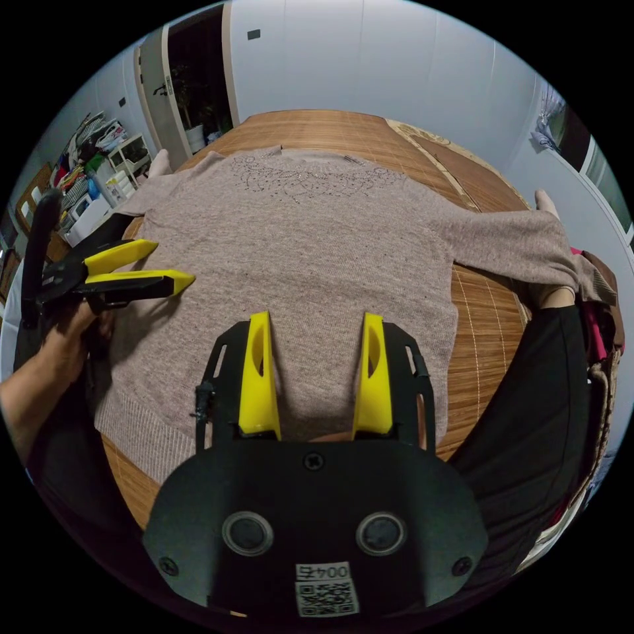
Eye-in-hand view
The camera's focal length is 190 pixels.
How much further from the camera does the point at (210, 283) appear to be than the point at (312, 432)?
Answer:
4.4 cm.
what depth is the point at (388, 318) at
Answer:
16.5 cm.
Distance from camera to the point at (347, 199): does it exceed 30 cm?
Answer:
No.
